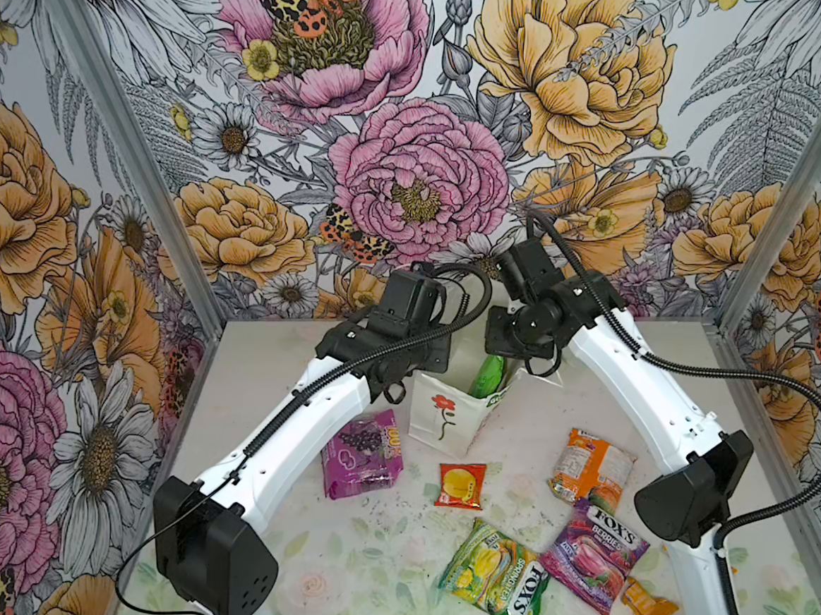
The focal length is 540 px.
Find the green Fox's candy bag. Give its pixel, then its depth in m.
(489, 569), 0.846 m
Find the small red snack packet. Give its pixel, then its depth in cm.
(461, 486), 94.6 cm
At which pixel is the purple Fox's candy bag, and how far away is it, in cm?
(592, 557), 85.9 cm
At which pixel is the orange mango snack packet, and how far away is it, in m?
(590, 467), 0.953 m
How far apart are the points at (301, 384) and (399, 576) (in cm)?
46.4
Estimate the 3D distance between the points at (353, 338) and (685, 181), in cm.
77.5
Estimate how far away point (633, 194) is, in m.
1.03
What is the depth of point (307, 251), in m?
1.12
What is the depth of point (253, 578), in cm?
47.3
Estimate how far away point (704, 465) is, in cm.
52.7
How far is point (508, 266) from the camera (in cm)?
67.2
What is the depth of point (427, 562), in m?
0.88
